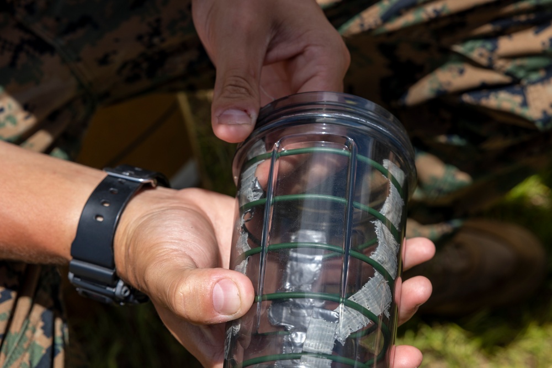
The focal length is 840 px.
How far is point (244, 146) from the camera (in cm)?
39.6
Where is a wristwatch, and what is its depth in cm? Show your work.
Pixel: (102, 235)
Edge pixels: (93, 298), (123, 165)
Apparent size = √((123 - 93)² + (298 - 165)²) = 136 px
Real size ≈ 6.8 cm
Distance = focal length · real size / apparent size = 840 · 6.8 / 136 = 42.0 cm
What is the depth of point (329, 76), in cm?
42.6
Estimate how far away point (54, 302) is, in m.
0.463
